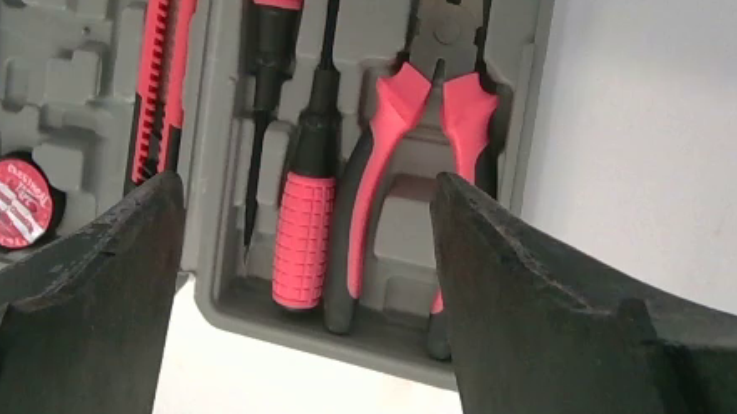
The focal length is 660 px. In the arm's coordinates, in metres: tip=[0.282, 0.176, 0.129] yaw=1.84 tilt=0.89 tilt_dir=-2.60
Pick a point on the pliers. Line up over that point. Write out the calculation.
Pliers: at (452, 19)
Going straight down, the gripper lands at: (389, 144)
Offset right in the image ≈ 0.022 m
Offset up in the image ≈ 0.047 m
Image right, in the arm's axes = (cos(yaw), sin(yaw)) = (cos(1.84), sin(1.84)) = (-0.266, 0.964)
Image up, in the arm's axes = (-sin(yaw), cos(yaw)) = (-0.964, -0.266)
Move = offset right * image right + offset up * image up = 0.022 * (-0.266, 0.964) + 0.047 * (-0.964, -0.266) = (-0.051, 0.009) m
New position = tip + move = (0.282, 0.176) + (-0.051, 0.009) = (0.231, 0.185) m
Distance to move = sqrt((-0.051)^2 + 0.009^2) = 0.052 m
Already lined up (within 0.02 m)? 0.052 >= 0.02, so no
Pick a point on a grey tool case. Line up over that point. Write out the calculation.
Grey tool case: at (39, 45)
Going straight down, the gripper lands at: (389, 144)
Offset right in the image ≈ -0.168 m
Offset up in the image ≈ 0.040 m
Image right, in the arm's axes = (cos(yaw), sin(yaw)) = (cos(1.84), sin(1.84)) = (-0.266, 0.964)
Image up, in the arm's axes = (-sin(yaw), cos(yaw)) = (-0.964, -0.266)
Move = offset right * image right + offset up * image up = -0.168 * (-0.266, 0.964) + 0.040 * (-0.964, -0.266) = (0.006, -0.173) m
New position = tip + move = (0.282, 0.176) + (0.006, -0.173) = (0.288, 0.003) m
Distance to move = sqrt(0.006^2 + (-0.173)^2) = 0.173 m
Already lined up (within 0.02 m)? 0.173 >= 0.02, so no
